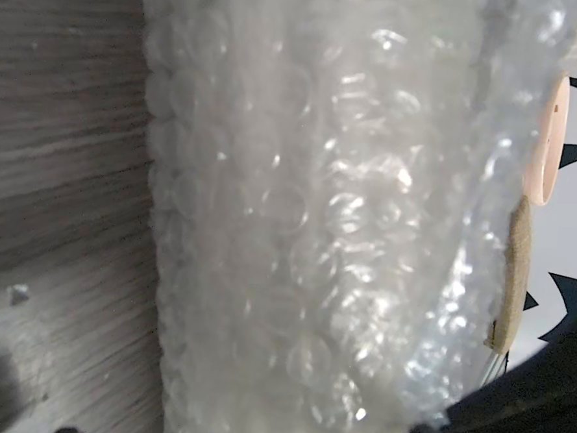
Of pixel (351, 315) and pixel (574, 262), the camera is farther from pixel (574, 262).
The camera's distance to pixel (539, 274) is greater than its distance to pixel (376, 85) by 58.5 centimeters.
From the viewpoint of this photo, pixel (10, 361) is 8.9 centimeters away.
